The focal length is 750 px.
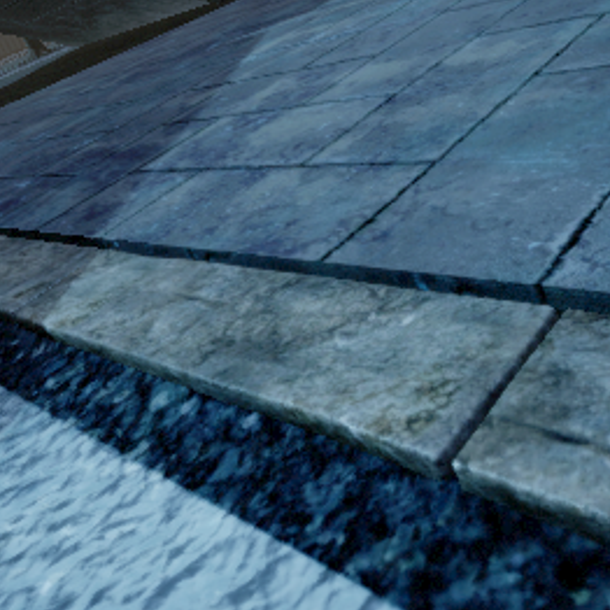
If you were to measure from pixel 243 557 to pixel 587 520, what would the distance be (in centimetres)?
39

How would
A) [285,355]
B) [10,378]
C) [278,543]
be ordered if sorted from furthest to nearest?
1. [10,378]
2. [285,355]
3. [278,543]

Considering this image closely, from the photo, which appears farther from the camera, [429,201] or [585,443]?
[429,201]

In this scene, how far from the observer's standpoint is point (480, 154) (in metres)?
1.40

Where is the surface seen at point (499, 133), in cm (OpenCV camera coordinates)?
(39, -35, 145)

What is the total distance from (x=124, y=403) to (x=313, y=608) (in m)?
0.59

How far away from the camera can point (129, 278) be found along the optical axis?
166 centimetres

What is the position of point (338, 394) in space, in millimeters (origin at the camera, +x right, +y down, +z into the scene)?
(43, 102, 1002)

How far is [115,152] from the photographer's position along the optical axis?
9.08 feet

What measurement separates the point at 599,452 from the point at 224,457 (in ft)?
1.66

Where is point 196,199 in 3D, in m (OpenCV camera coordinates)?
(-0.27, -0.28, 1.86)

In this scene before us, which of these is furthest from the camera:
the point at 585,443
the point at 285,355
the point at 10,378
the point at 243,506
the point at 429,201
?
the point at 10,378

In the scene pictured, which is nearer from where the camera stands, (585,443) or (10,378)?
(585,443)

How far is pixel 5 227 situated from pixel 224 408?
5.12 feet

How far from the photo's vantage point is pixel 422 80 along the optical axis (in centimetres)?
199

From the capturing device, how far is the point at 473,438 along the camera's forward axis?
33.2 inches

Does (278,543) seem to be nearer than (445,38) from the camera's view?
Yes

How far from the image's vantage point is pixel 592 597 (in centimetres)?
71

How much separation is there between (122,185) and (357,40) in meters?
1.18

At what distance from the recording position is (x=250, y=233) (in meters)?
1.52

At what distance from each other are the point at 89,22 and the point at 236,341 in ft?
31.3

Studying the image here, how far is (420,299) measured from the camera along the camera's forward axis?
44.0 inches

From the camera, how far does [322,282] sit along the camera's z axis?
4.18ft
